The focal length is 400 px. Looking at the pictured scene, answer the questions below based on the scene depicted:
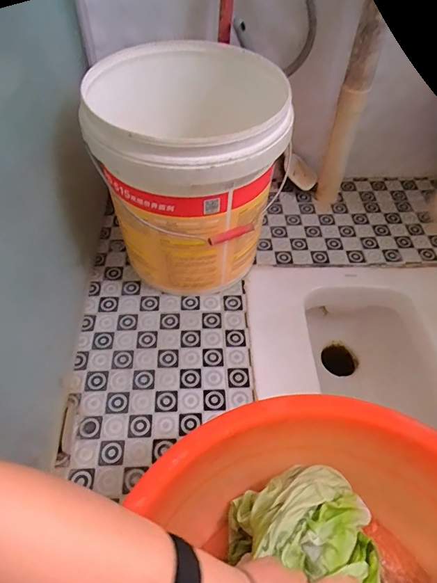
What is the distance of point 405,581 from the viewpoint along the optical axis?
1.604ft

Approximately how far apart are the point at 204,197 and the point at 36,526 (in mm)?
426

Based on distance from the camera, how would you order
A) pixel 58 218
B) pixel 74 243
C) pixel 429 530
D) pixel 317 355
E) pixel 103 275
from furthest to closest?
1. pixel 317 355
2. pixel 103 275
3. pixel 74 243
4. pixel 58 218
5. pixel 429 530

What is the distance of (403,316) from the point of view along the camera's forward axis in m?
0.76

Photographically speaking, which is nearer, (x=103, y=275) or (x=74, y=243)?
(x=74, y=243)

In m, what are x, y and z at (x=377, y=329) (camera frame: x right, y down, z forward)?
(0.322, 0.077, 0.820)

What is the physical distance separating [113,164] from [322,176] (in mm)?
531

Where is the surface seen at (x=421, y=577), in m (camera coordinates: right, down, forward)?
(0.243, 0.343, 0.485)

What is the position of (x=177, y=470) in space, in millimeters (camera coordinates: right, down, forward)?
(-44, 192, 435)

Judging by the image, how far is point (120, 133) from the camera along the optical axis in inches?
19.95

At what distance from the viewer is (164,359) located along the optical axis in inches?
26.47

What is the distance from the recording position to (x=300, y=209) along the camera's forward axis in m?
0.91

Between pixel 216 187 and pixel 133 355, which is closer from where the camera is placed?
pixel 216 187

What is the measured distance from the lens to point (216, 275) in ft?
2.34

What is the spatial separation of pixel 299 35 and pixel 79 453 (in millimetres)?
783

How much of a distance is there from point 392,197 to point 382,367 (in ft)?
1.31

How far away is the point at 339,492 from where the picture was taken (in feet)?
1.63

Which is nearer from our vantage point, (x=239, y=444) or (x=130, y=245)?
(x=239, y=444)

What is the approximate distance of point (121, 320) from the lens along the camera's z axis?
0.72 metres

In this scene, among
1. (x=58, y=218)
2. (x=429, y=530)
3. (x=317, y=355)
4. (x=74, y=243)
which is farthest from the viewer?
(x=317, y=355)

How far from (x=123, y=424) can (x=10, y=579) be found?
1.244 ft

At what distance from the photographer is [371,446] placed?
0.50 metres

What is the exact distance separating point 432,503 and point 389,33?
0.70 metres
